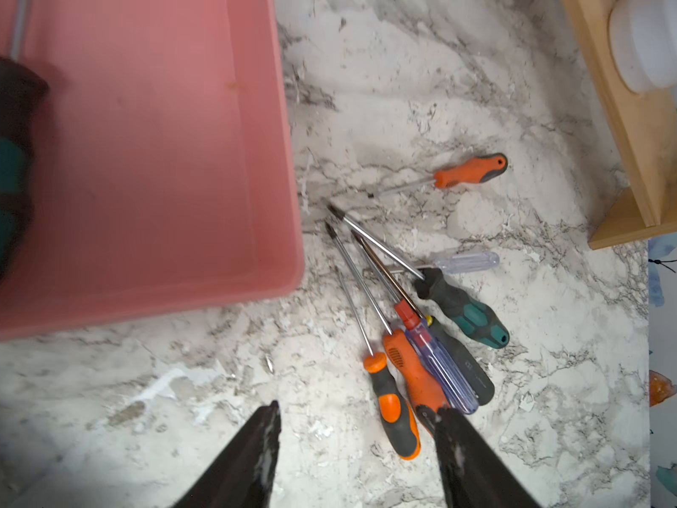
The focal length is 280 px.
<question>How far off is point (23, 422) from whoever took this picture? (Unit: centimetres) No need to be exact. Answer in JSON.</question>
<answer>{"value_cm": 16}</answer>
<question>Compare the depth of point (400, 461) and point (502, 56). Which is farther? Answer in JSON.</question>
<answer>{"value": "point (502, 56)"}</answer>
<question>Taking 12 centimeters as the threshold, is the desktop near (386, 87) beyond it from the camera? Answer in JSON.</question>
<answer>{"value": true}</answer>
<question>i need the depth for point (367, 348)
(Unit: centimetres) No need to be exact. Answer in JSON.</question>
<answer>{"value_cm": 23}</answer>
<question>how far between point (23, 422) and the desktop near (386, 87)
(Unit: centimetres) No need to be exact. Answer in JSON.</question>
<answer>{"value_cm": 32}</answer>
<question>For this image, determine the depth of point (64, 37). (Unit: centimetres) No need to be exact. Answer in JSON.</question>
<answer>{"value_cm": 18}</answer>
